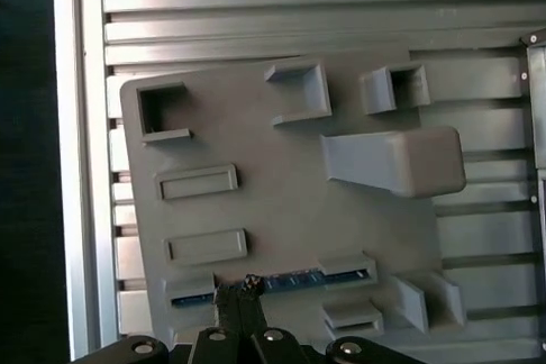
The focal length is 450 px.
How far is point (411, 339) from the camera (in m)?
0.330
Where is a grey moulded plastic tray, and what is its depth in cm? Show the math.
Pixel: (293, 172)
Endpoints: (282, 59), (320, 345)
Apparent span = √((320 − 282)² + (345 − 59)²) = 289 px
True span ≈ 20.9 cm
Distance from the camera = focal length × true span / apparent span = 450 × 20.9 / 289 = 32.5 cm
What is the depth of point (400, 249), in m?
0.326
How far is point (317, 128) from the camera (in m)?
0.327
